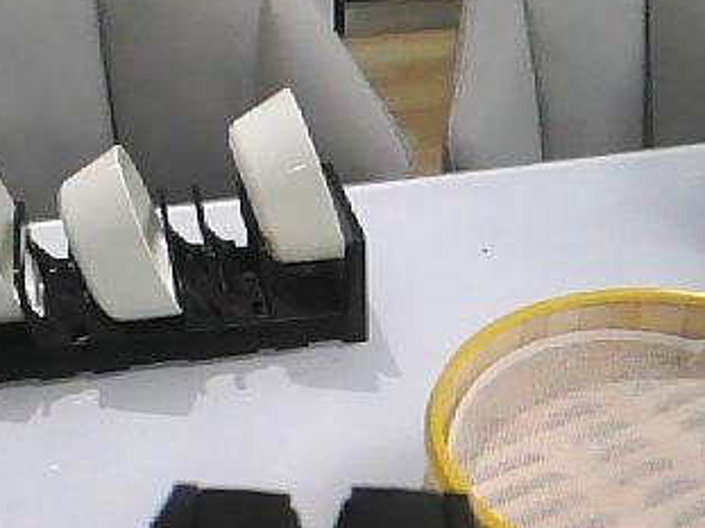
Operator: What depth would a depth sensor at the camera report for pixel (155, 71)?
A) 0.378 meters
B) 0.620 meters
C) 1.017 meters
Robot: C
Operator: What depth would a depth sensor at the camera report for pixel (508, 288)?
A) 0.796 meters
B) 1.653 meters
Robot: A
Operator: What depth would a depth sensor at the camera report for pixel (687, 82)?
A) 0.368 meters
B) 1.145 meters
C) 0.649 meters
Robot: B
